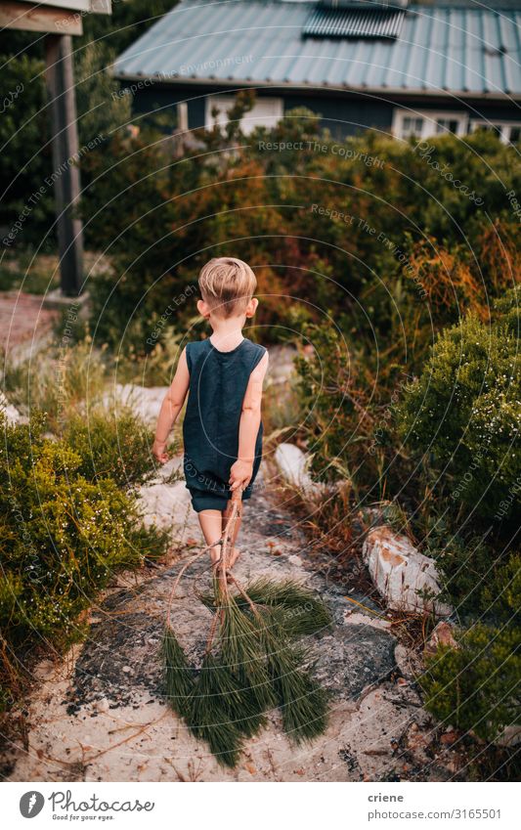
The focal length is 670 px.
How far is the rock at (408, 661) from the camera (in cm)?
287.7
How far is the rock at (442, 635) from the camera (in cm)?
285.4
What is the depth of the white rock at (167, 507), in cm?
411.3
